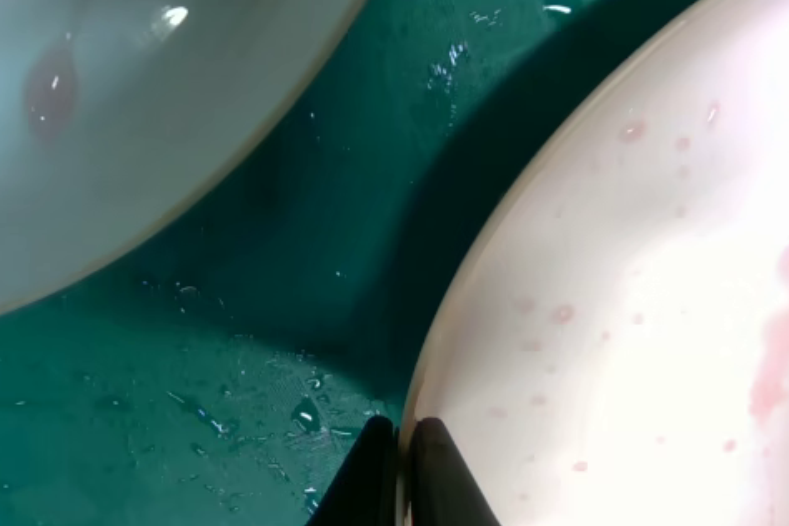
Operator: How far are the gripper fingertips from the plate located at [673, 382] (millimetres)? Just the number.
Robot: 58
